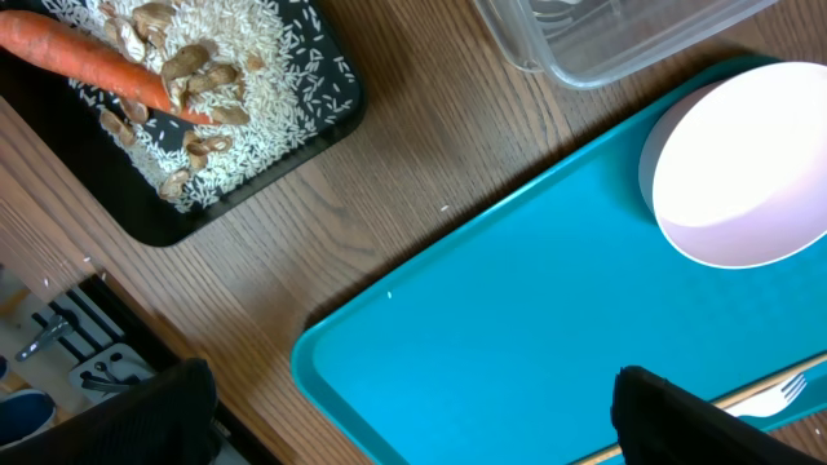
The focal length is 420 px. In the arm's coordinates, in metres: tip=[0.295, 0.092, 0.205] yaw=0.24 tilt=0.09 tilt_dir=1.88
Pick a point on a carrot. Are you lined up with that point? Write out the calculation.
Carrot: at (44, 43)
Where the gripper would land: (416, 172)
Error right in the picture: about -0.220 m
Error up in the picture: about 0.081 m
Picture right, in the arm's axes = (cos(yaw), sin(yaw)) = (cos(0.24), sin(0.24)) = (0.971, 0.238)
Picture up, in the arm's axes = (-sin(yaw), cos(yaw)) = (-0.238, 0.971)
Move = error right * picture right + error up * picture up = -0.220 * (0.971, 0.238) + 0.081 * (-0.238, 0.971) = (-0.233, 0.026) m
New position = tip + move = (0.295, 0.092) + (-0.233, 0.026) = (0.062, 0.118) m
Distance to move = sqrt((-0.233)^2 + 0.026^2) = 0.234 m
Lined up (within 0.02 m)? 0.234 >= 0.02, so no
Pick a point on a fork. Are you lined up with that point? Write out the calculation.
Fork: at (770, 401)
Where the gripper would land: (416, 172)
Error right in the picture: about 0.299 m
Error up in the picture: about -0.188 m
Picture right, in the arm's axes = (cos(yaw), sin(yaw)) = (cos(0.24), sin(0.24)) = (0.971, 0.238)
Picture up, in the arm's axes = (-sin(yaw), cos(yaw)) = (-0.238, 0.971)
Move = error right * picture right + error up * picture up = 0.299 * (0.971, 0.238) + (-0.188) * (-0.238, 0.971) = (0.335, -0.111) m
New position = tip + move = (0.295, 0.092) + (0.335, -0.111) = (0.630, -0.019) m
Distance to move = sqrt(0.335^2 + (-0.111)^2) = 0.353 m
Lined up (within 0.02 m)? 0.353 >= 0.02, so no
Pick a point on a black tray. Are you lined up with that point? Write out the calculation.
Black tray: at (35, 91)
Where the gripper would land: (416, 172)
Error right in the picture: about -0.251 m
Error up in the picture: about 0.053 m
Picture right, in the arm's axes = (cos(yaw), sin(yaw)) = (cos(0.24), sin(0.24)) = (0.971, 0.238)
Picture up, in the arm's axes = (-sin(yaw), cos(yaw)) = (-0.238, 0.971)
Move = error right * picture right + error up * picture up = -0.251 * (0.971, 0.238) + 0.053 * (-0.238, 0.971) = (-0.256, -0.008) m
New position = tip + move = (0.295, 0.092) + (-0.256, -0.008) = (0.039, 0.084) m
Distance to move = sqrt((-0.256)^2 + (-0.008)^2) = 0.256 m
Lined up (within 0.02 m)? 0.256 >= 0.02, so no
